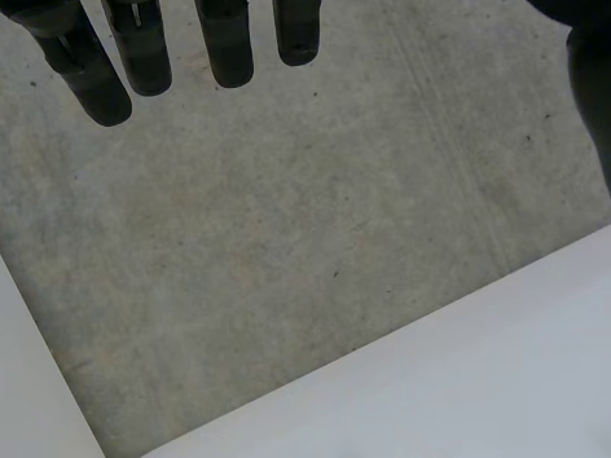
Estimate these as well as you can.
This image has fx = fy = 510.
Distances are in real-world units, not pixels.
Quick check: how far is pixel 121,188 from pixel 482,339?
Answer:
17.8 in
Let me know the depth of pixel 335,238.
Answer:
25.5 in
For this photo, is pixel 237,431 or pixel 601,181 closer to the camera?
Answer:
pixel 237,431
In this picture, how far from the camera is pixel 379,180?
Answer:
25.8 in
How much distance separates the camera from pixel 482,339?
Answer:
18.8 in
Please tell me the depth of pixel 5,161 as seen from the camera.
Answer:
24.4 in
